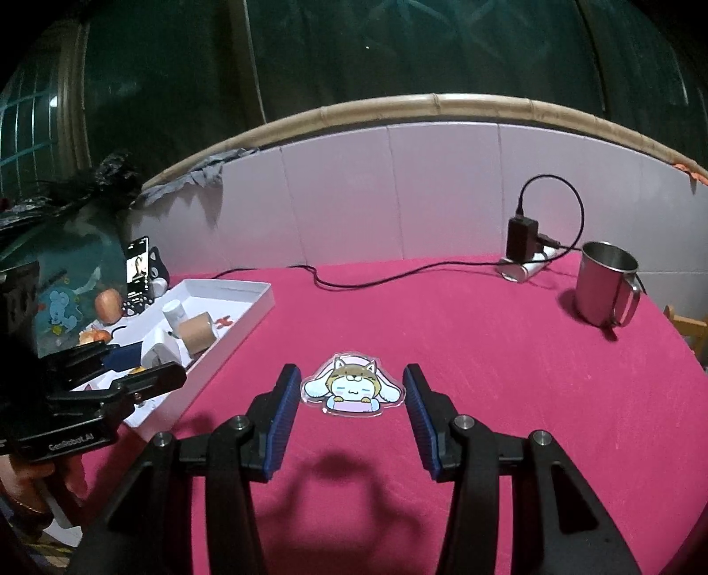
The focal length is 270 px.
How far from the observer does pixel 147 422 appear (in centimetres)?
20.5

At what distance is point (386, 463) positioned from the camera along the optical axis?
19.2 centimetres

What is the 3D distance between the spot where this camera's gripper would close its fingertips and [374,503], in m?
0.12

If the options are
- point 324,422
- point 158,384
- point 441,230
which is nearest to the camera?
point 158,384

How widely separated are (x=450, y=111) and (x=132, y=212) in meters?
0.81

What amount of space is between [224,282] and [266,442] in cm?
45.0

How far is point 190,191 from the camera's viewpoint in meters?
0.50

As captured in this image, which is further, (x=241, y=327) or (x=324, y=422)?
(x=241, y=327)

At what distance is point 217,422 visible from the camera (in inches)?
9.76

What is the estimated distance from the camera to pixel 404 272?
462 mm

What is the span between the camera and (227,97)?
0.50 meters

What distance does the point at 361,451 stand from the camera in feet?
0.67

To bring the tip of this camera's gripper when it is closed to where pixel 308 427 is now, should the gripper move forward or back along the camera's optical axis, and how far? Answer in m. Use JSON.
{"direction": "forward", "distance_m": 0.105}

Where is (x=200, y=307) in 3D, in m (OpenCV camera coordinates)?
(-0.293, 0.017, 0.471)

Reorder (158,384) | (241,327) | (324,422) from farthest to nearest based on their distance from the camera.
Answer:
(241,327)
(324,422)
(158,384)

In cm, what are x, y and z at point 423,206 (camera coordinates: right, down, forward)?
(12.7, -16.1, 44.5)

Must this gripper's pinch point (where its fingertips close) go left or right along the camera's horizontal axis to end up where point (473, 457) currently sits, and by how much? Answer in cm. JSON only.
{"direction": "right", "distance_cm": 3.2}

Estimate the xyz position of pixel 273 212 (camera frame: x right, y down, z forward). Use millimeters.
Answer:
(-153, -170, 501)

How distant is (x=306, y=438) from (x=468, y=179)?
0.45 metres

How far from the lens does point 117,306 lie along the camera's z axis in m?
0.47

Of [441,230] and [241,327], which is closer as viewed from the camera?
[241,327]

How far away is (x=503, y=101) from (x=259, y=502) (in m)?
0.66

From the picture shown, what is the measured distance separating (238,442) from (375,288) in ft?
1.24

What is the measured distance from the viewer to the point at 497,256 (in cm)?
45.4

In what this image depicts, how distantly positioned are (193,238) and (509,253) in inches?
26.05

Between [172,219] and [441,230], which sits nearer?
[441,230]

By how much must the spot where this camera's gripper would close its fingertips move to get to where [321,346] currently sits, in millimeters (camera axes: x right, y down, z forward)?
(-38, 23, 206)
